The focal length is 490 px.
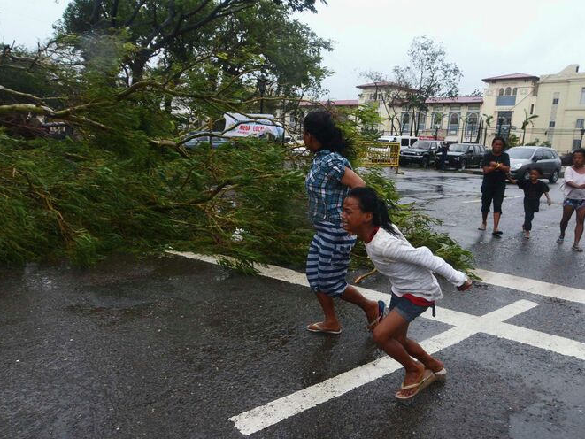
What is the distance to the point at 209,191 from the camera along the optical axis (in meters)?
6.20

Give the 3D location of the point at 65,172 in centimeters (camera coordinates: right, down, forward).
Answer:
(-277, -58, 607)

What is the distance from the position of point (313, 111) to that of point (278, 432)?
2252mm

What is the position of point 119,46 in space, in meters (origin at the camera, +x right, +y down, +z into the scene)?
(-2.54, -2.55, 7.33)

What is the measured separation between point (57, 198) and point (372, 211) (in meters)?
4.22

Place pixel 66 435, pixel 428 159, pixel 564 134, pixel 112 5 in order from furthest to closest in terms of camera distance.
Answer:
pixel 564 134, pixel 428 159, pixel 112 5, pixel 66 435

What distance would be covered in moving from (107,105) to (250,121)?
1.82m

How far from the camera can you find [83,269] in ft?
18.0

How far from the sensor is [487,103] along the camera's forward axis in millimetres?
72664

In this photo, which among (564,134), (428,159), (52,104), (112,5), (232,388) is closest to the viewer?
(232,388)

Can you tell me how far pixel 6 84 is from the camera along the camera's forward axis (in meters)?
11.5

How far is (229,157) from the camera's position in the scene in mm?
6237

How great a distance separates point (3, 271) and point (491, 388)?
16.1 ft

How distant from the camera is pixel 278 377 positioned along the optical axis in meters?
3.28

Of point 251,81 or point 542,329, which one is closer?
point 542,329

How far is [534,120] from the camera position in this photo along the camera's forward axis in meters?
66.0

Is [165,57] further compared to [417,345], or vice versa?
[165,57]

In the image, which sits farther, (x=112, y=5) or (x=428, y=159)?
(x=428, y=159)

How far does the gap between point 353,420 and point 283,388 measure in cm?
53

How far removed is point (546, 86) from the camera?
6518 centimetres

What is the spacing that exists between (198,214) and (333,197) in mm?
3116

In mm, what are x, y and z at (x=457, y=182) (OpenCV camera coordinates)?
(6727, -1492, 19896)

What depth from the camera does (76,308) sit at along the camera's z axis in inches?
173
